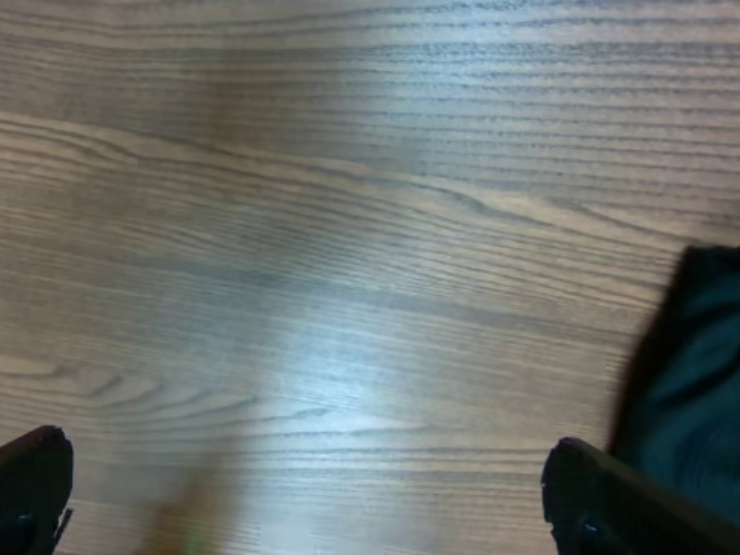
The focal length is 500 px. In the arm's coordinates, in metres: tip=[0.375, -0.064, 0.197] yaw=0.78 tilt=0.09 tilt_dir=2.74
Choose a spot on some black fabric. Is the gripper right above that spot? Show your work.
Black fabric: pixel (708, 438)
Spot straight below the gripper: (322, 205)
Error right in the picture ≈ 0.233 m
Error up in the picture ≈ -0.130 m
Picture right, in the arm's axes = (cos(yaw), sin(yaw)) = (cos(0.78), sin(0.78)) = (0.711, 0.703)
Picture up, in the arm's axes = (-sin(yaw), cos(yaw)) = (-0.703, 0.711)
Move = error right × picture right + error up × picture up = 0.233 × (0.711, 0.703) + (-0.130) × (-0.703, 0.711) = (0.257, 0.071) m
New position = tip + move = (0.375, -0.064) + (0.257, 0.071) = (0.632, 0.007) m
Length of the move = √(0.257² + 0.071²) = 0.267 m
Lined up (within 0.02 m)? 0.267 ≥ 0.02, so no
